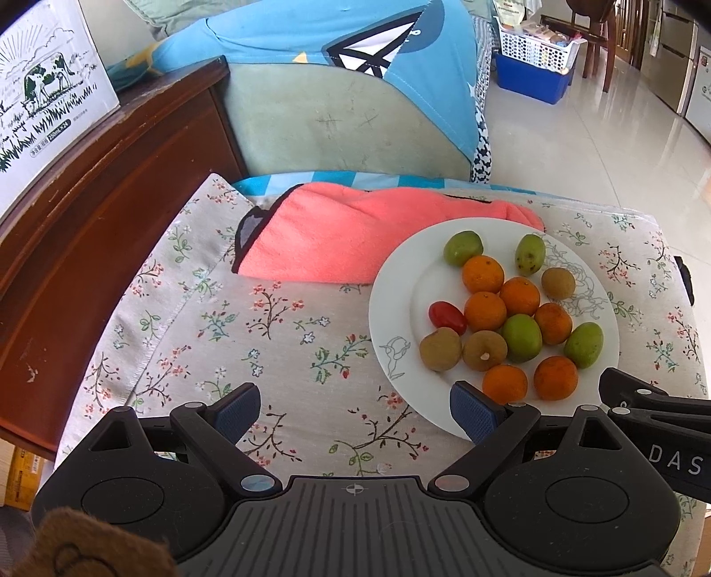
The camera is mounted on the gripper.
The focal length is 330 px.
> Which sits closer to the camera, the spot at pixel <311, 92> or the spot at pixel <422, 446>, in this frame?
the spot at pixel <422, 446>
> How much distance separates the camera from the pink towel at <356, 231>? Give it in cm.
28.8 cm
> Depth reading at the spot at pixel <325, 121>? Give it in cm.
36.0 cm
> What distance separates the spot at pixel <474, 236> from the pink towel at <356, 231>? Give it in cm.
10.3 cm
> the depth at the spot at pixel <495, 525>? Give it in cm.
4.6 cm
